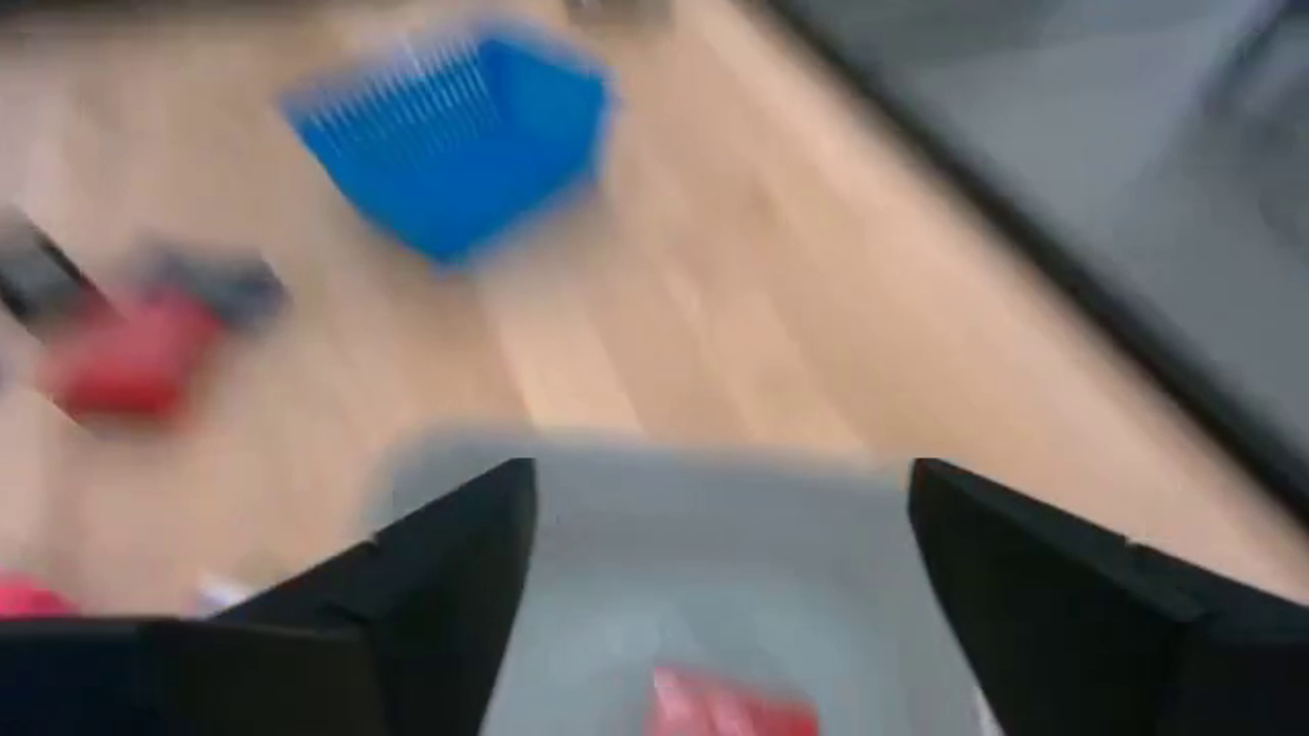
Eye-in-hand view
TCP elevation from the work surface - 6.5 inches
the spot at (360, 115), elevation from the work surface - 2.0 inches
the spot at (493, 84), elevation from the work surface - 1.3 inches
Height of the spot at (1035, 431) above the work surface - 0.0 inches
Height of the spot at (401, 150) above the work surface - 0.9 inches
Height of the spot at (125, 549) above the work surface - 0.0 inches
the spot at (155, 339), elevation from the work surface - 1.0 inches
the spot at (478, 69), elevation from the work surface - 1.8 inches
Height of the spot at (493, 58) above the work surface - 1.9 inches
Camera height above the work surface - 10.4 inches
